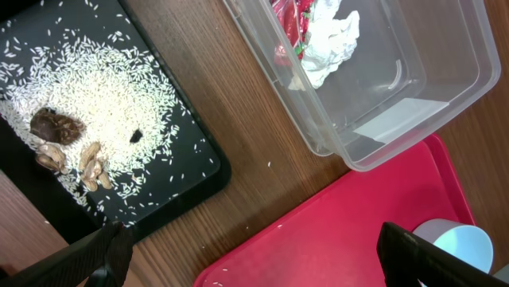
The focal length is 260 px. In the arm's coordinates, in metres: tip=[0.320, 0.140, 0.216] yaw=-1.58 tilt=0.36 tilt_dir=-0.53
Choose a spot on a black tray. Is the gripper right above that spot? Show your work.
Black tray: pixel (75, 222)
Where the gripper would land: (219, 145)
Error right in the picture: about -0.167 m
Error up in the picture: about -0.087 m
Picture right, in the arm's axes = (cos(yaw), sin(yaw)) = (cos(-1.58), sin(-1.58)) = (-0.009, -1.000)
Picture up, in the arm's axes = (-sin(yaw), cos(yaw)) = (1.000, -0.009)
Move = error right * picture right + error up * picture up = -0.167 * (-0.009, -1.000) + (-0.087) * (1.000, -0.009) = (-0.085, 0.168) m
New position = tip + move = (0.320, 0.140) + (-0.085, 0.168) = (0.235, 0.308) m
Length of the move = sqrt((-0.085)^2 + 0.168^2) = 0.188 m
Lined up (within 0.02 m)? 0.188 >= 0.02, so no
